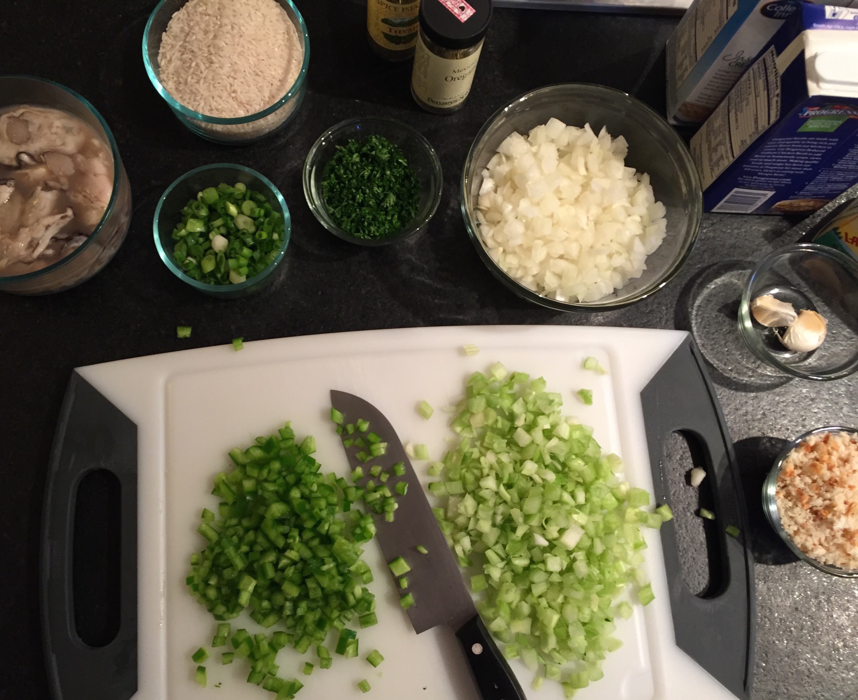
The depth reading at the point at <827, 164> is 51.1 centimeters.
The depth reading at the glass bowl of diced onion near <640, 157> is 56.7 centimeters.
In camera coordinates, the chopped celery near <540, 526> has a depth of 50.1 centimeters.
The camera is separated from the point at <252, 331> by 55.1 centimeters.
